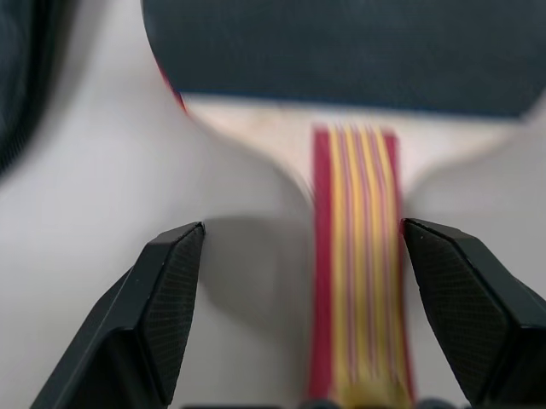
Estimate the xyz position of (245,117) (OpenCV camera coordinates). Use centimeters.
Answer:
(-0.7, -2.7, 10.5)

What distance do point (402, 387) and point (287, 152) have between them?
0.07m

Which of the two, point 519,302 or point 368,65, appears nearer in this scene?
point 519,302

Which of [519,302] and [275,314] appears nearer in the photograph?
[519,302]

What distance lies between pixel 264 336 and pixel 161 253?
4.7 centimetres

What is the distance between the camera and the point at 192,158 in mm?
116

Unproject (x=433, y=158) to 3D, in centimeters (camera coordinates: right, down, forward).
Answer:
(5.0, -1.4, 10.2)

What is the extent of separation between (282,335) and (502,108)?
0.325 feet

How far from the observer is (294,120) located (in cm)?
10.4

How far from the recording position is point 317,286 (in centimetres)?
9.2

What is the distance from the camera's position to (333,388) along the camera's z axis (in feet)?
0.27

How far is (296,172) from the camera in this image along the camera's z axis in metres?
0.10

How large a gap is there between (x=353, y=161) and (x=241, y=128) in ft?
0.12

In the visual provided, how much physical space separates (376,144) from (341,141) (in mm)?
11

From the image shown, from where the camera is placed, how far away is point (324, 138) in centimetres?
10.1

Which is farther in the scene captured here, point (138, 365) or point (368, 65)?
point (368, 65)

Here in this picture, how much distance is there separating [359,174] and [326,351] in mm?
49

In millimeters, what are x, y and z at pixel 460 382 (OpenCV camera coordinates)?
(43, 40, 74)

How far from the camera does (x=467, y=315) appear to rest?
71 mm

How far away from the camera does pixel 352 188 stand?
0.316ft

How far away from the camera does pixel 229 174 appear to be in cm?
11.5
